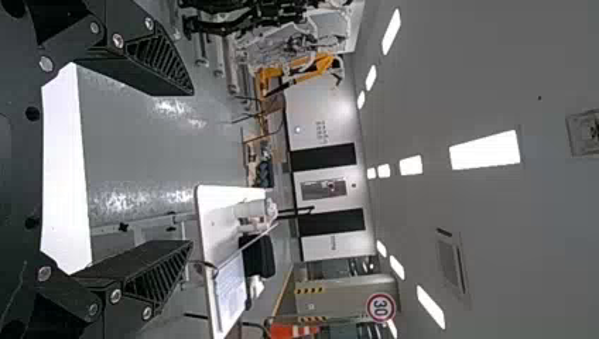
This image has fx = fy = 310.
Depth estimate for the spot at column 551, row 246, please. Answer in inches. 85 inches
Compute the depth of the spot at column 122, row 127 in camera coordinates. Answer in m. 1.91 metres
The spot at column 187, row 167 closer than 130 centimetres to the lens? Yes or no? no
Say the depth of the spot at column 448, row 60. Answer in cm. 330 centimetres
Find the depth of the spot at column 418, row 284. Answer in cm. 545 centimetres
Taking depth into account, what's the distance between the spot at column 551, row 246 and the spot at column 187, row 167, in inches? 115 inches
